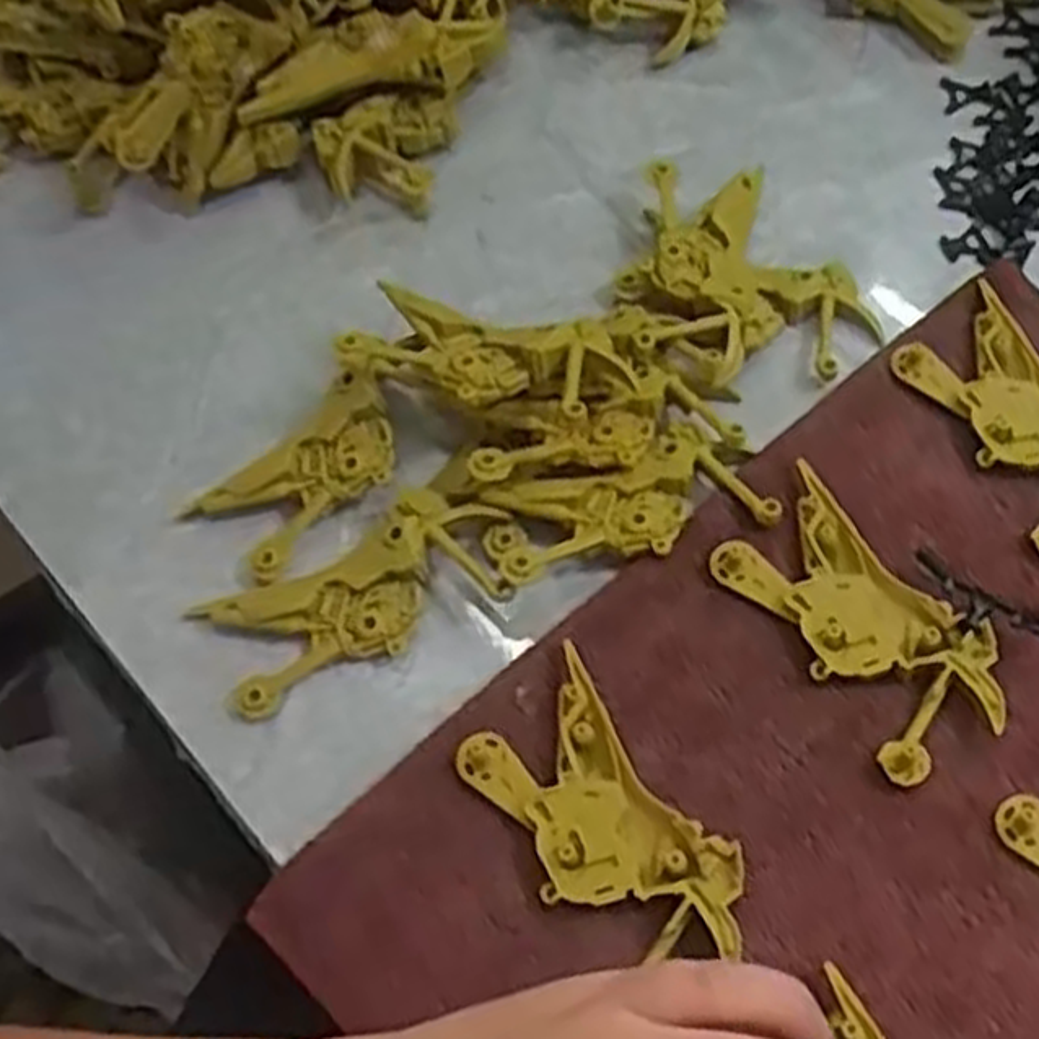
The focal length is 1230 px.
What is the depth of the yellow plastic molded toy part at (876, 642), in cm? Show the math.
Edge pixels: (795, 468), (1007, 715)
Real size: about 10.3 cm
Size in pixels = sqrt((1007 - 795)^2 + (715 - 468)^2) = 326 px
Depth = focal length * real size / size in pixels = 1230 * 10.3 / 326 = 38.9 cm
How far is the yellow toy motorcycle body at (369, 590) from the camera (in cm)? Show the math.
Edge pixels: (234, 708), (494, 573)
Real size: about 9.5 cm
Size in pixels = sqrt((494 - 234)^2 + (708 - 573)^2) = 293 px
Depth = focal length * real size / size in pixels = 1230 * 9.5 / 293 = 39.9 cm
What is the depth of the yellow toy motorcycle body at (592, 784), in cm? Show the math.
Edge pixels: (564, 641), (739, 957)
Real size: about 10.5 cm
Size in pixels = sqrt((739 - 564)^2 + (957 - 641)^2) = 361 px
Depth = focal length * real size / size in pixels = 1230 * 10.5 / 361 = 35.8 cm
